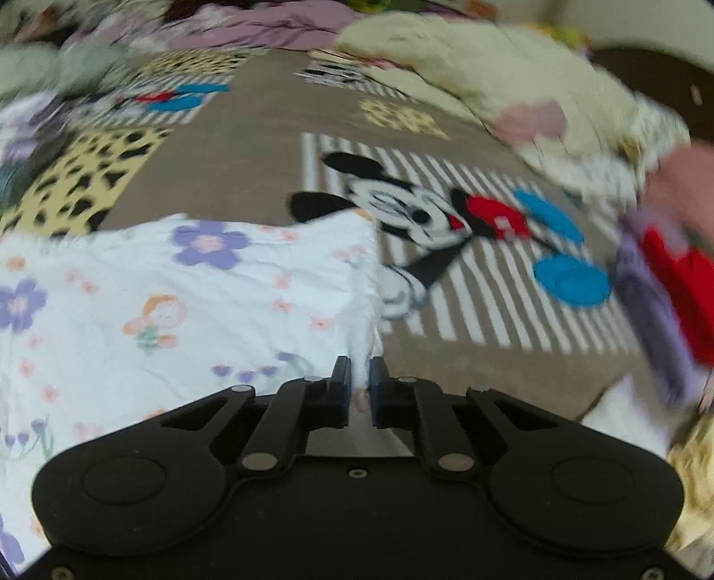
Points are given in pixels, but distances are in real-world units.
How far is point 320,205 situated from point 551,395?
0.806 feet

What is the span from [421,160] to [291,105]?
231 millimetres

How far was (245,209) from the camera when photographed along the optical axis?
26.4 cm

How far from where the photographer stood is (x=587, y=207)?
447 millimetres

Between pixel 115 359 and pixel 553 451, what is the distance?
19.1 cm

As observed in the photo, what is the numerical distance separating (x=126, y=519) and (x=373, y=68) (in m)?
0.888

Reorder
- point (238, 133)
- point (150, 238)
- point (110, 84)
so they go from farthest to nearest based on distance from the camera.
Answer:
point (110, 84), point (238, 133), point (150, 238)

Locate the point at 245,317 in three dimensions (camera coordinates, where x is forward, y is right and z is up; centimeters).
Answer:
(18.1, -6.5, -1.7)

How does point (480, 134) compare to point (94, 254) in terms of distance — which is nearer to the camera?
point (94, 254)

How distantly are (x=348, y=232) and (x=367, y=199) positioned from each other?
84 mm

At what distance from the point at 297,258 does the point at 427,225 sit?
0.141 metres

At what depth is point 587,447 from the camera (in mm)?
56

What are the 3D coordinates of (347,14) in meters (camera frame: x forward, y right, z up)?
(0.909, -0.041, 0.997)

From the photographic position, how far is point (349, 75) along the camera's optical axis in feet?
2.221

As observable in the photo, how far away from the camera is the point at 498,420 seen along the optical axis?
7.3 centimetres

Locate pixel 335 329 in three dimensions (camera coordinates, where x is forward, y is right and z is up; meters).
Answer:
(0.183, -0.013, -0.023)

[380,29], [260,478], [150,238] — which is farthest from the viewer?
[380,29]

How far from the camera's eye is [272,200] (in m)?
0.279

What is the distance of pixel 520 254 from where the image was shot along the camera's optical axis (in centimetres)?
30.9

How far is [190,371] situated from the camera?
150mm

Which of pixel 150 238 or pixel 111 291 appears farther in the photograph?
pixel 150 238

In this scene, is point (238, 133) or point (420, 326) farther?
point (238, 133)

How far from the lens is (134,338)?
15.1 cm
